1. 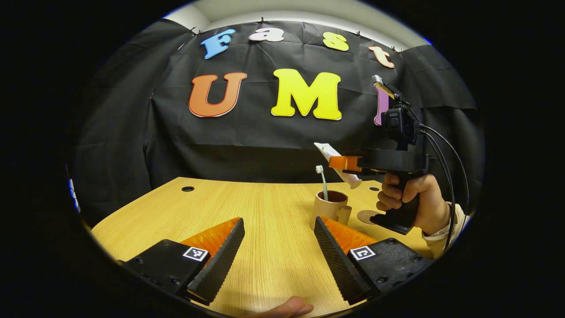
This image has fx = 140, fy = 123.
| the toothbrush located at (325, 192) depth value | 0.293 metres |
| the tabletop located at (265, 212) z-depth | 0.351 metres |
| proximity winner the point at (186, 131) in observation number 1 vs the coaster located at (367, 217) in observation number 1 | the coaster located at (367, 217) in observation number 1 |
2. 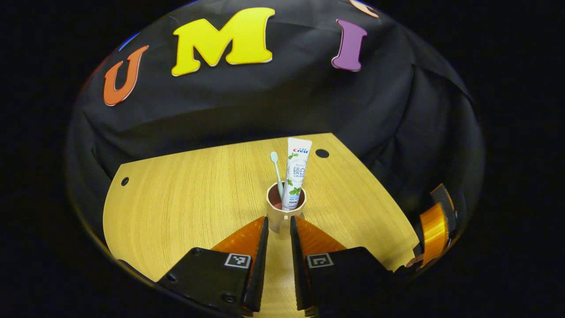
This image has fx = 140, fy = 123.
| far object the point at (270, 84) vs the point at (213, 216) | the point at (270, 84) |
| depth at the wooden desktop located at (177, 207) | 0.253 metres |
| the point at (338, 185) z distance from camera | 0.338 metres |
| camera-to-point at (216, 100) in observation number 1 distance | 0.557 metres |
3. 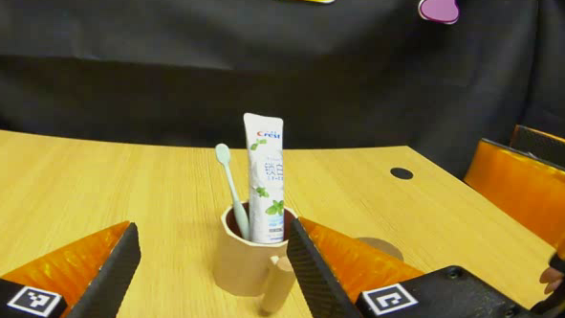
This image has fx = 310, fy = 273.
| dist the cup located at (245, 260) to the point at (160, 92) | 0.417 metres |
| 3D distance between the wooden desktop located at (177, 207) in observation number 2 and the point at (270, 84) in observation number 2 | 0.426 metres |
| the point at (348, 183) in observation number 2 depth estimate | 0.344 metres |
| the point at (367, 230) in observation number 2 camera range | 0.234 metres |
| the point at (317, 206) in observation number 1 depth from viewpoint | 0.272 metres |
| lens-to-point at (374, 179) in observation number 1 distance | 0.708 metres |
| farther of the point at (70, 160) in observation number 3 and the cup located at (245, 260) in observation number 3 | the point at (70, 160) in observation number 3 |
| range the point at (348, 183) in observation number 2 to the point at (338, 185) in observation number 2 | 0.034 metres |
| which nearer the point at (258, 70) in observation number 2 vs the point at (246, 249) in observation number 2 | the point at (246, 249) in observation number 2 |
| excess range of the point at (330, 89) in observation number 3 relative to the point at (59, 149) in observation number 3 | 0.169 metres |
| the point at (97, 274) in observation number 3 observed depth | 0.090 metres |
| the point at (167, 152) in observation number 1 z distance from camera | 0.538 metres |
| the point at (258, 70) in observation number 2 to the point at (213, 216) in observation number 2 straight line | 0.401 metres |
